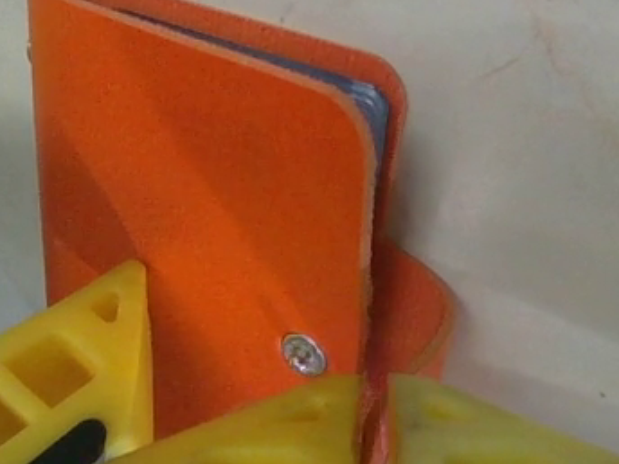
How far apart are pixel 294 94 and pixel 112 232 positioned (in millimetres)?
53

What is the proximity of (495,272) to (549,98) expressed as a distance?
0.03m

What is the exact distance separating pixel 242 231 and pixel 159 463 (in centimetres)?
4.6

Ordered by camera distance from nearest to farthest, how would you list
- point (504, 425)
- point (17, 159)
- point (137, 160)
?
point (504, 425) < point (137, 160) < point (17, 159)

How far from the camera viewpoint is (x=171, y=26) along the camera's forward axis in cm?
12.1

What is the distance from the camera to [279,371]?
0.395 ft

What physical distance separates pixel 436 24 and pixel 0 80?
10.0 cm

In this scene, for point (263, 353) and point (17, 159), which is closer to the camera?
point (263, 353)

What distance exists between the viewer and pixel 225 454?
7.5 cm

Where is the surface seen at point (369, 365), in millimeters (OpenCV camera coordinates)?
(10, 21, 115)

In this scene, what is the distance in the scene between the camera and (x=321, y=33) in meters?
0.11

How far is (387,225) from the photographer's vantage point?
115mm

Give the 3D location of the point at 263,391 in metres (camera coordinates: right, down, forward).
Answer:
(-0.008, 0.027, 0.125)

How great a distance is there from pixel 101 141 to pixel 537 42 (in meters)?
0.07

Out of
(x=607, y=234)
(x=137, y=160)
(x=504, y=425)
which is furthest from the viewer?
(x=137, y=160)

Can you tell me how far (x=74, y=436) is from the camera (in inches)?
4.05

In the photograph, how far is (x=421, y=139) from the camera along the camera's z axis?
0.11m

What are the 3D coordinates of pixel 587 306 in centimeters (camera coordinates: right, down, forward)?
(4.1, 1.1, 10.3)

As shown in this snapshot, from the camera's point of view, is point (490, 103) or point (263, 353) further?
point (263, 353)

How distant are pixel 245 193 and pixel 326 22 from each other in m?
0.03

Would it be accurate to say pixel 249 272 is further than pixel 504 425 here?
Yes

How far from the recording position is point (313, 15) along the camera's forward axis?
4.18 inches

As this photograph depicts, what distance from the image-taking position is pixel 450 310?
0.11 metres
